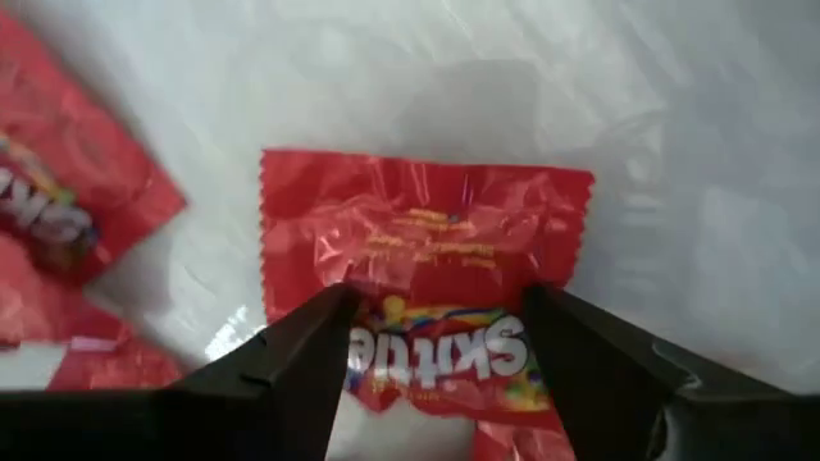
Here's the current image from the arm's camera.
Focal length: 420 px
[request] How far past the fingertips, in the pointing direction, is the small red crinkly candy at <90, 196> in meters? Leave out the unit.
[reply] 0.017
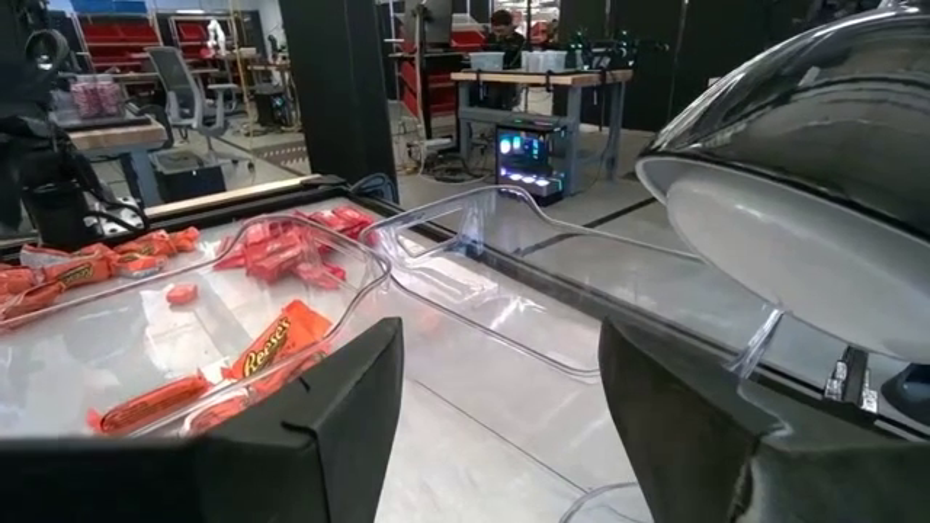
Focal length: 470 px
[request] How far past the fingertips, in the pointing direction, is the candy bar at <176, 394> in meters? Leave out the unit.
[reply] 0.170
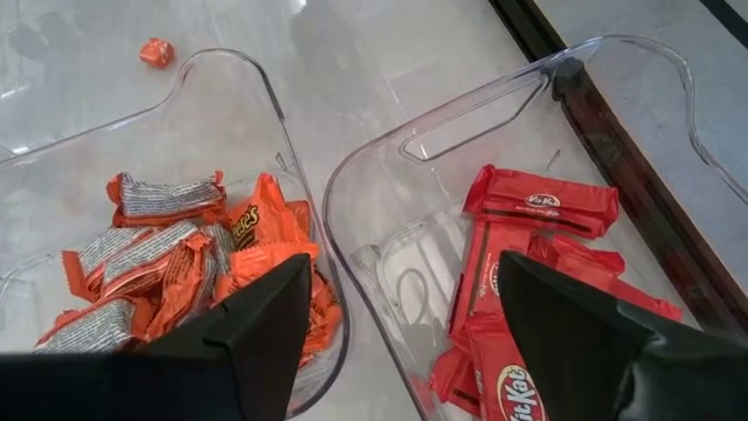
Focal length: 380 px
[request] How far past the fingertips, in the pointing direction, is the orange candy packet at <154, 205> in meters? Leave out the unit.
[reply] 0.126
